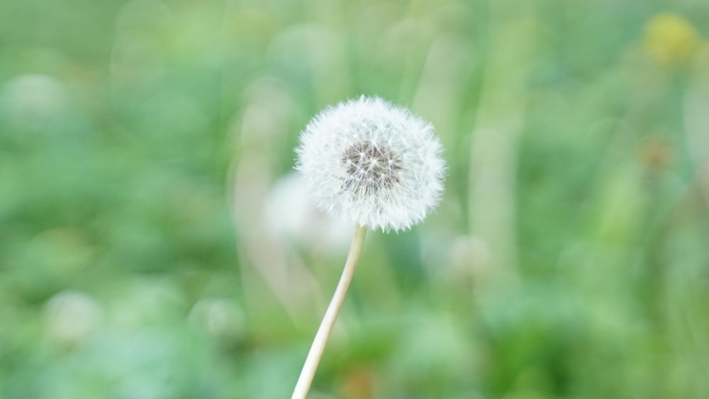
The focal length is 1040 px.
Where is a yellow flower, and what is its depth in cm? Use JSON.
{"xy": [670, 40], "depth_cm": 66.7}
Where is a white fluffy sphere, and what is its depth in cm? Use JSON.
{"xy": [372, 163], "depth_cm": 28.1}
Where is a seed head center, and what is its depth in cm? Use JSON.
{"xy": [370, 167], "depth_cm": 28.1}
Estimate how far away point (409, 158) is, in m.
0.284
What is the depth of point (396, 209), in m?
0.276
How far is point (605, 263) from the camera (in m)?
0.494
